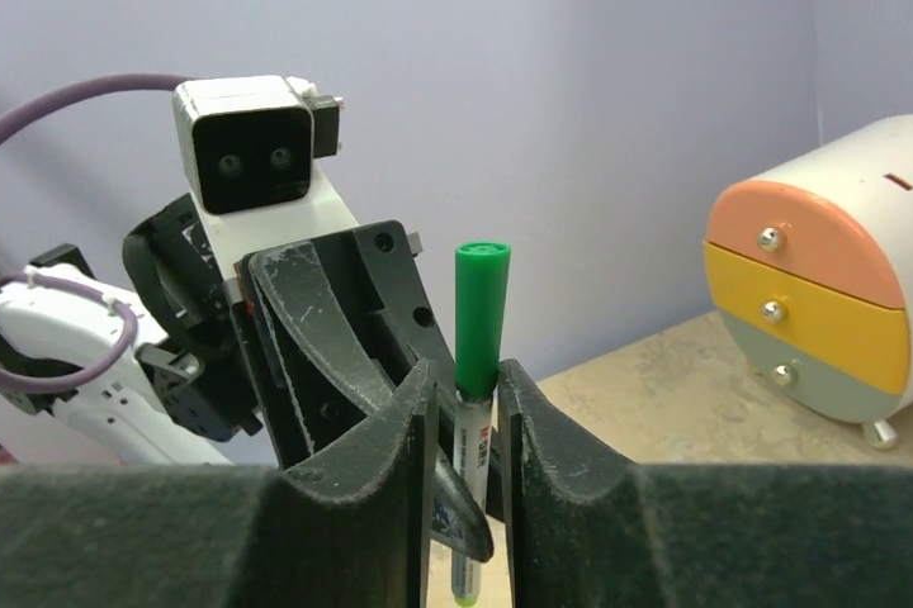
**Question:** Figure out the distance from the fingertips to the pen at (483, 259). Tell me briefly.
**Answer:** The pen at (483, 259) is located 1.5in from the end effector's fingertips.

